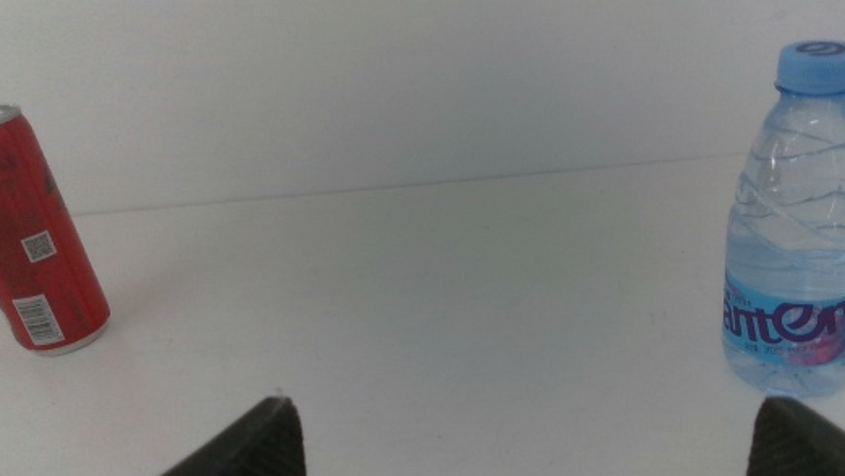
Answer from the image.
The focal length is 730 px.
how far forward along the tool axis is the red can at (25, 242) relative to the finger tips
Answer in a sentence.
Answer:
The red can at (25, 242) lies ahead of the gripper tips, along the gripper axis, by 29.9 centimetres.
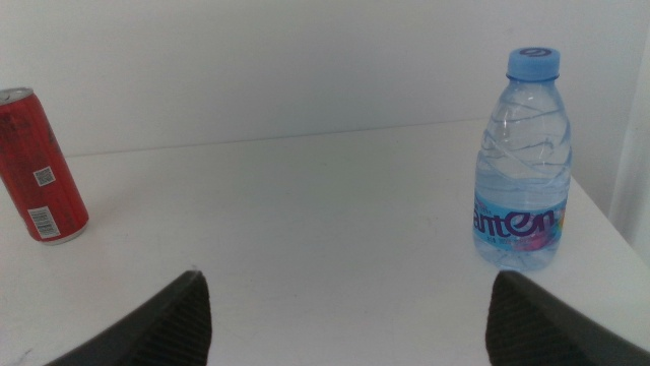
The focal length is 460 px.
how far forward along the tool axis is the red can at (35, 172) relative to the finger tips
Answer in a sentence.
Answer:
The red can at (35, 172) lies ahead of the gripper tips, along the gripper axis, by 29.9 centimetres.
